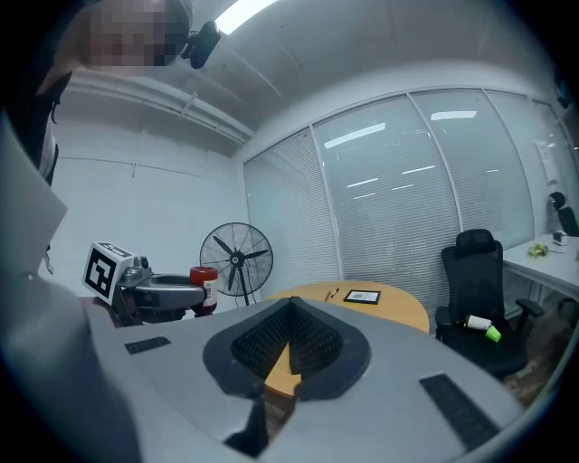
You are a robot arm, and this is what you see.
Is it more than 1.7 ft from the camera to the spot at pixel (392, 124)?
Yes
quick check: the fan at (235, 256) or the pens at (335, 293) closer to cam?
The pens
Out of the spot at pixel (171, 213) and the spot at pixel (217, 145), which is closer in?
The spot at pixel (171, 213)
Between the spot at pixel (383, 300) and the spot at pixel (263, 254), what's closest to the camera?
The spot at pixel (383, 300)
